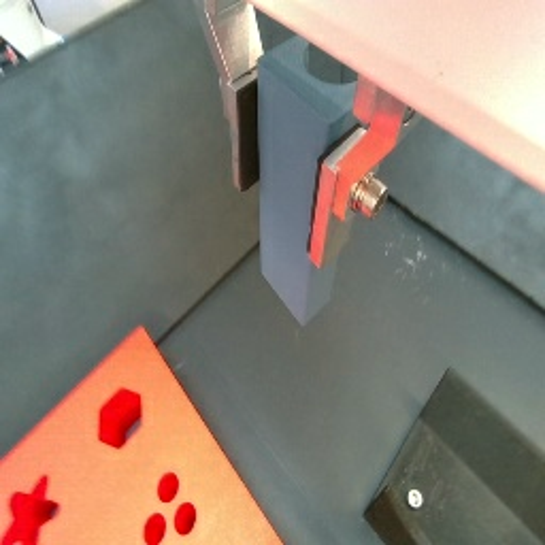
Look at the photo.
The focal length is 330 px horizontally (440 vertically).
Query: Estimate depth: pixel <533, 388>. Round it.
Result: About 11in from the camera.
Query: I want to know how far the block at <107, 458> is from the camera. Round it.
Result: I'd estimate 9in.
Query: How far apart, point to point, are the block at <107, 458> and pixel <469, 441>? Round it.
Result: About 11in.
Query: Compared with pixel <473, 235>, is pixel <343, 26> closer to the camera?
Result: yes
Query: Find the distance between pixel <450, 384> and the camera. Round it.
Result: Close to 10in.
